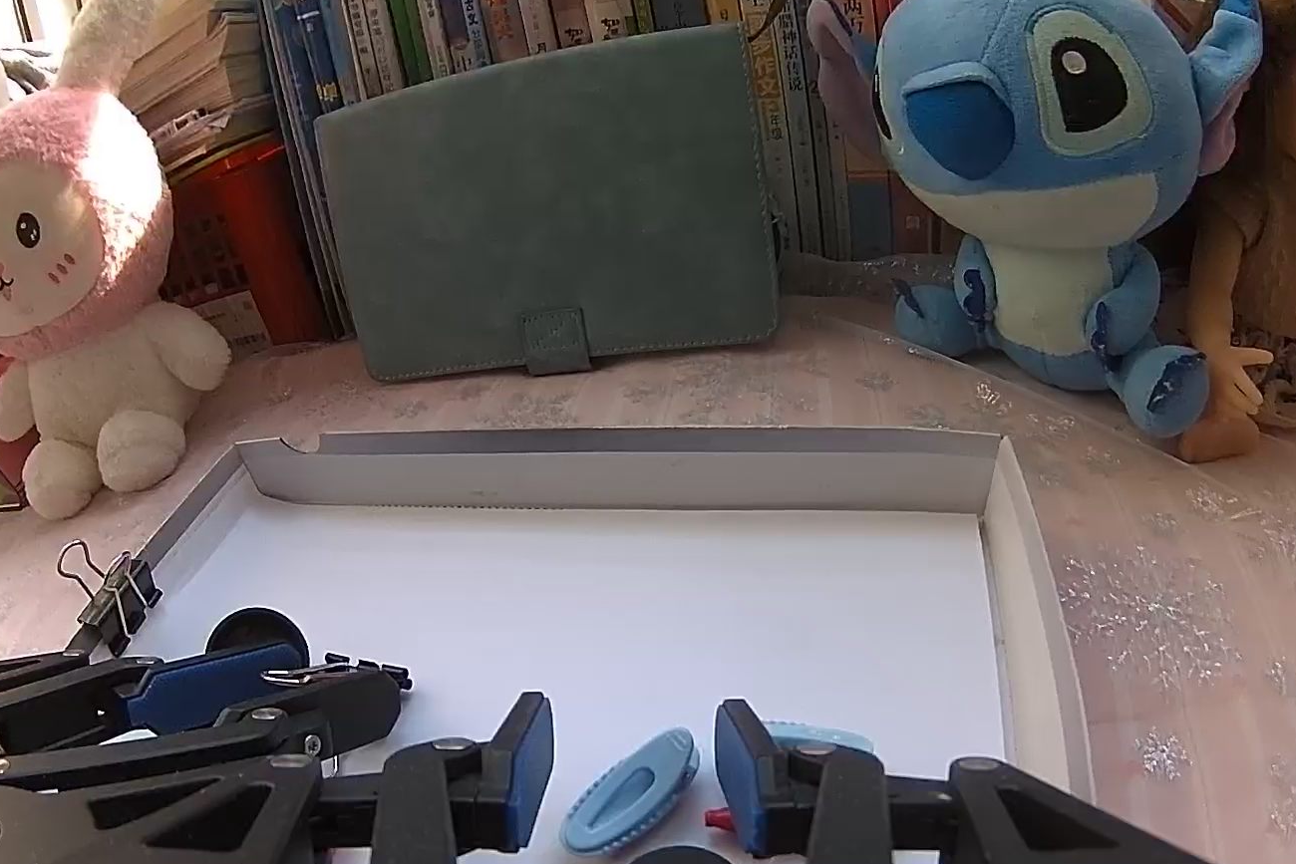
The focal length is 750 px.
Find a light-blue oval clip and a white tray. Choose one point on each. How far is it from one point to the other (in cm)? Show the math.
Light-blue oval clip: at (632, 793), depth ≈ 16.7 cm
White tray: at (1031, 617), depth ≈ 17.1 cm
Difference across the image ≈ 11.0 cm
Depth difference = 17.1 − 16.7 = 0.4 cm
Straight-line distance = √(difference across the image² + depth difference²) = √(11.0² + 0.4²) = 11.0 cm
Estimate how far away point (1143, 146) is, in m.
0.18
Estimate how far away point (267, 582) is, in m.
0.26
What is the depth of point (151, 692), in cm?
16.0
